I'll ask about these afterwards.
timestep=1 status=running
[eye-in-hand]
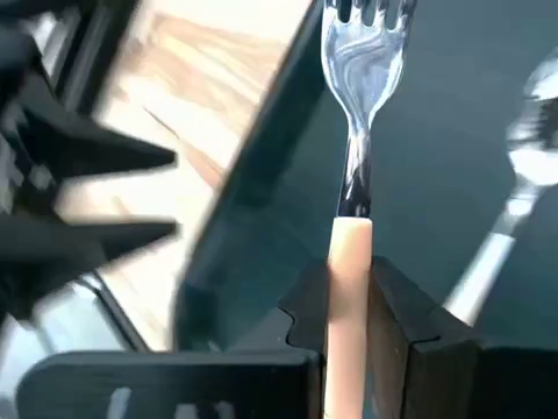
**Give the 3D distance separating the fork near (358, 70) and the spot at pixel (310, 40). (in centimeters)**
About 11.9 cm.

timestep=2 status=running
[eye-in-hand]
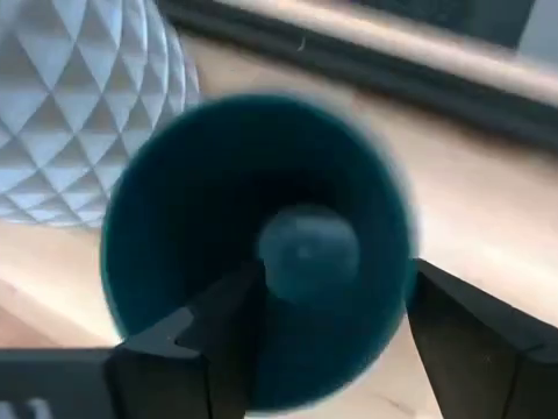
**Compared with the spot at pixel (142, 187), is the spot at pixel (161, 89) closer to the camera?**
No.

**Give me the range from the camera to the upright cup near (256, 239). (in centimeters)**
About 16.1 cm.

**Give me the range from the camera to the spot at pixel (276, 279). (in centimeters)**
About 16.1 cm.

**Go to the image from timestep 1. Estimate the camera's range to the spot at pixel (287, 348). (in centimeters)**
About 5.8 cm.

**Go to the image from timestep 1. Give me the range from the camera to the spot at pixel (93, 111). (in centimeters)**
About 34.4 cm.

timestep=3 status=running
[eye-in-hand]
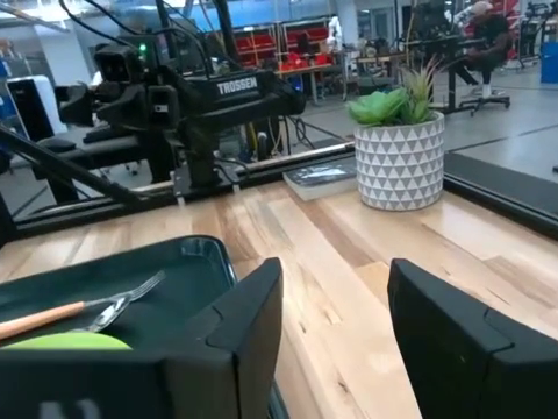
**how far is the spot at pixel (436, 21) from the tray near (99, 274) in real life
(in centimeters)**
About 450.0 cm.

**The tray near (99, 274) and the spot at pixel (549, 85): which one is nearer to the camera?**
The tray near (99, 274).

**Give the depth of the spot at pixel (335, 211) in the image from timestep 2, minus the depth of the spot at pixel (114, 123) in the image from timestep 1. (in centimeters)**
-17.1 cm.

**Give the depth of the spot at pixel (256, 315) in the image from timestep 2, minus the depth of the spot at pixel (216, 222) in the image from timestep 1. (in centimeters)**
-14.1 cm.

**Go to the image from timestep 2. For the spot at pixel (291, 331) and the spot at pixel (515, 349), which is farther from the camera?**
The spot at pixel (291, 331).

